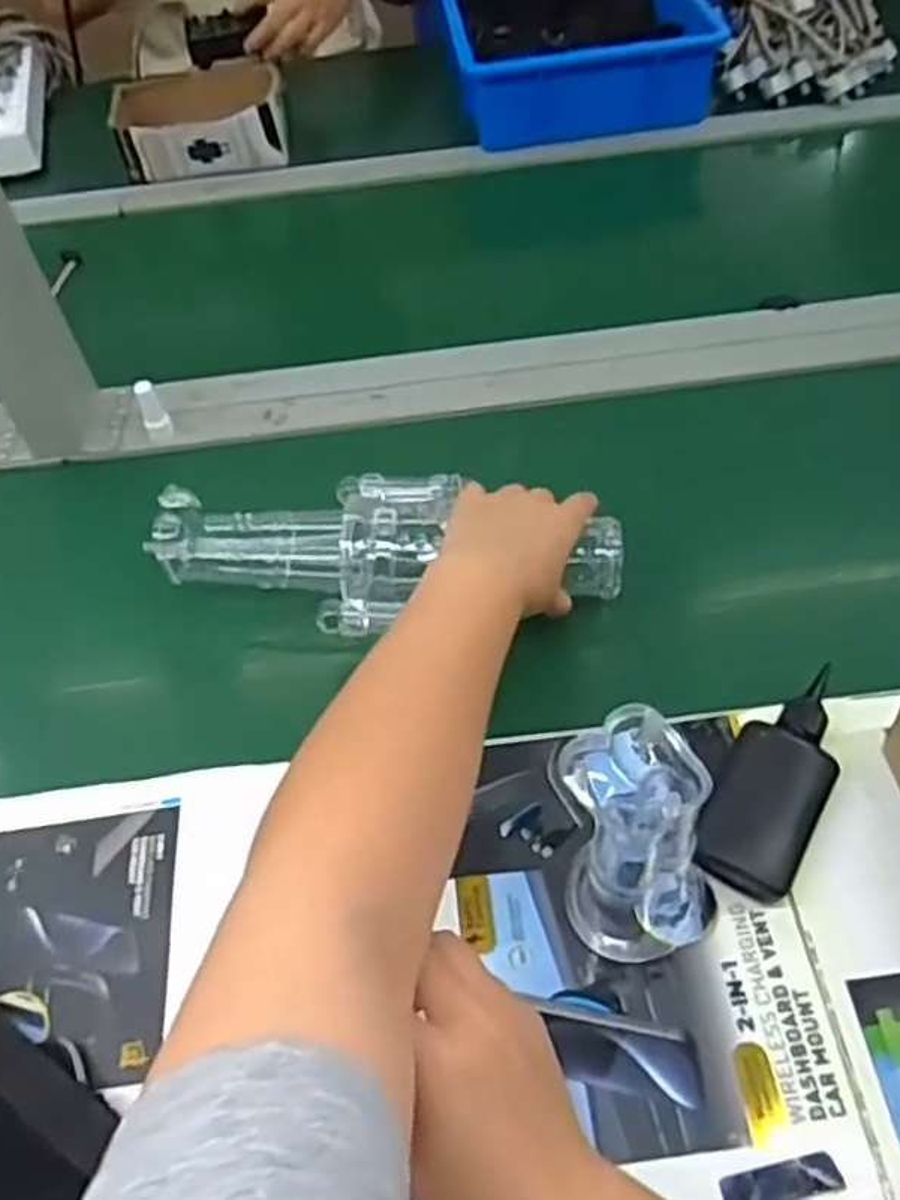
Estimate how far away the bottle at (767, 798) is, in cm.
50.8
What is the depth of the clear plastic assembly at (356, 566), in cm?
60.3
